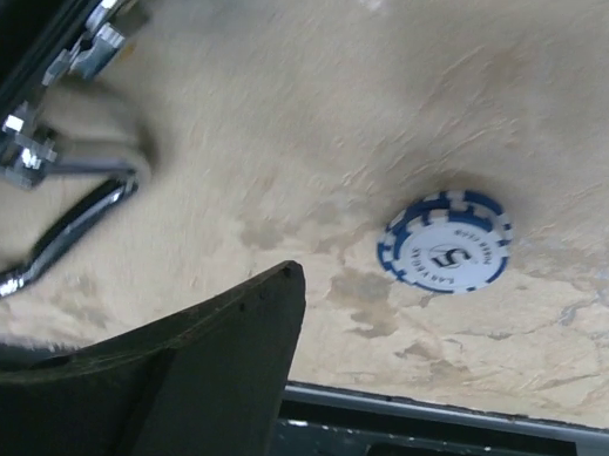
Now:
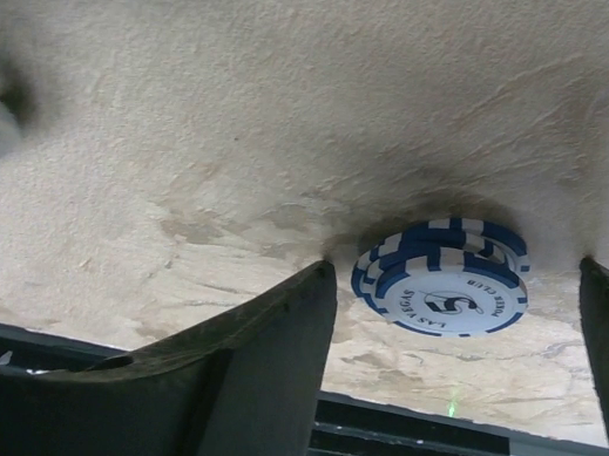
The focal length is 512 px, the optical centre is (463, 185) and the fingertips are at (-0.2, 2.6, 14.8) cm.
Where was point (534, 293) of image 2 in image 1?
[527, 254]
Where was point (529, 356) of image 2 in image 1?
[550, 326]
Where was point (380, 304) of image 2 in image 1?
[399, 265]
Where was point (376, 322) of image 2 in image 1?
[412, 307]
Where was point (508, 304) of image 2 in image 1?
[493, 249]
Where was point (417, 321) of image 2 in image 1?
[430, 280]
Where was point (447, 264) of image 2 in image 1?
[435, 217]
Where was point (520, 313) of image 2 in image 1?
[505, 258]
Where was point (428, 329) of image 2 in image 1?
[442, 287]
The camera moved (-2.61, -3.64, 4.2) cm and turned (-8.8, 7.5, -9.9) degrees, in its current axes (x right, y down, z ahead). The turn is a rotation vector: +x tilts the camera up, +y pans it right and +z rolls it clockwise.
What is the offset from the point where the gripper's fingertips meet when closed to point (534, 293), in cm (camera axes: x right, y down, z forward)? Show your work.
Same point in image 1: (527, 254)
Lens distortion: small
Without the rotation = (527, 254) rotated by (8.8, -7.5, 9.9) degrees = (454, 179)
Disparity in y = 179 - 293 = -114 px
Pixels from centre = 179 - 185 = -6 px
Depth = (focal length * move down - pixels from centre * move ahead) / disparity = (512 * (-3.64) - (-6) * 4.2) / (-114) = (-1863.68 - (-25.2)) / (-114) = -1838.48 / (-114) = 16.1 cm
Right of the camera = (x - centre x) * depth / focal length = (534 - 463) * 16.1 / 512 = 2.2 cm
Down from the camera = (y - centre y) * depth / focal length = (293 - 185) * 16.1 / 512 = 3.4 cm
From the fingertips = (right, down, depth) - fingertips = (2.2, 3.4, 16.1) - (-0.2, 2.6, 14.8) = (2.4, 0.8, 1.3) cm
Would closing now pinch that exact spot? maybe
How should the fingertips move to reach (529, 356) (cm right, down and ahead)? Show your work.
Same point in image 1: (550, 326)
Lens distortion: small
Without the rotation = (550, 326) rotated by (8.8, -7.5, 9.9) degrees = (463, 250)
Disparity in y = 250 - 356 = -106 px
Pixels from centre = 250 - 185 = 65 px
Depth = (focal length * move down - pixels from centre * move ahead) / disparity = (512 * (-3.64) - 65 * 4.2) / (-106) = (-1863.68 - 273) / (-106) = -2136.68 / (-106) = 20.2 cm
Right of the camera = (x - centre x) * depth / focal length = (529 - 463) * 20.2 / 512 = 2.6 cm
Down from the camera = (y - centre y) * depth / focal length = (356 - 185) * 20.2 / 512 = 6.7 cm
From the fingertips = (right, down, depth) - fingertips = (2.6, 6.7, 20.2) - (-0.2, 2.6, 14.8) = (2.8, 4.1, 5.4) cm
Would closing now pinch that exact spot? no
